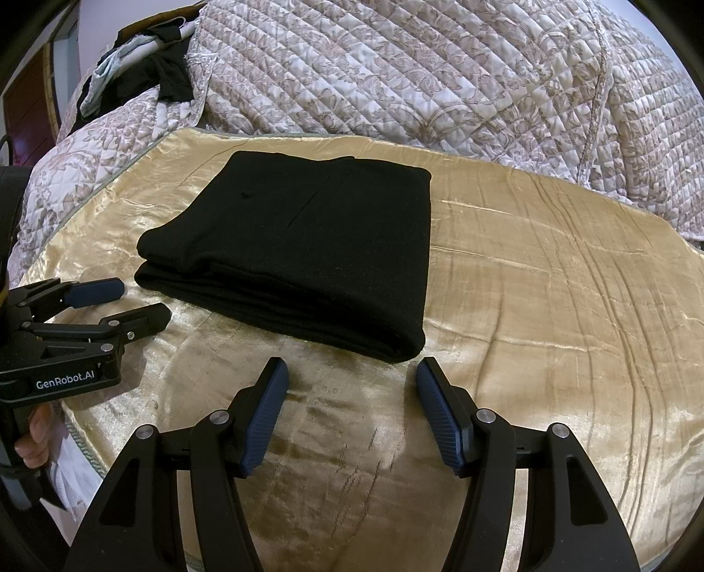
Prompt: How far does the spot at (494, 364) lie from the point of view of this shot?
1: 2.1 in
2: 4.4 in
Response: 2

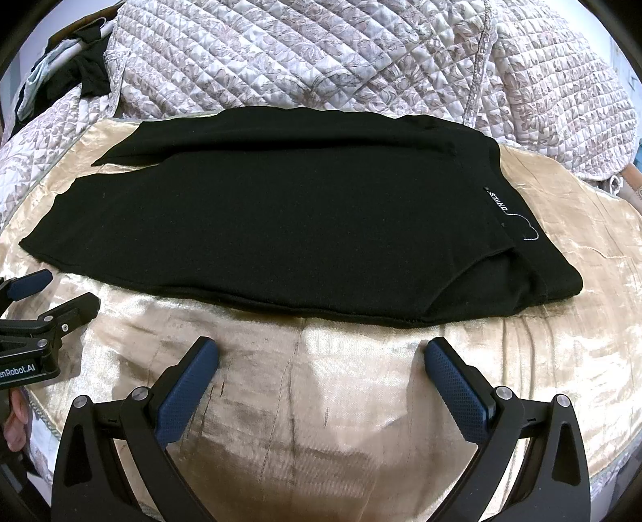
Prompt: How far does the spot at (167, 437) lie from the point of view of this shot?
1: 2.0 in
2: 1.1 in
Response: 1

